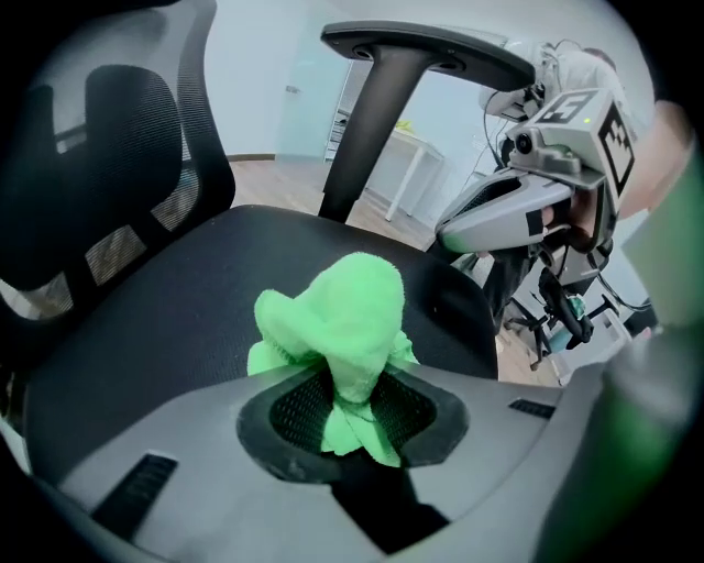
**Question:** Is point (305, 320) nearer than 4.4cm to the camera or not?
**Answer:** No

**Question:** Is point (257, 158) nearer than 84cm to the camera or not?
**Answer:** No

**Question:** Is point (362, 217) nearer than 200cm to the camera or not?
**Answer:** Yes

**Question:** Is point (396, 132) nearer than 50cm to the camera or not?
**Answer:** No

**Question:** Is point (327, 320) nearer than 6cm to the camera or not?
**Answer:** No

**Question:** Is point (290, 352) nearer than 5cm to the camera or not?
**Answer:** No

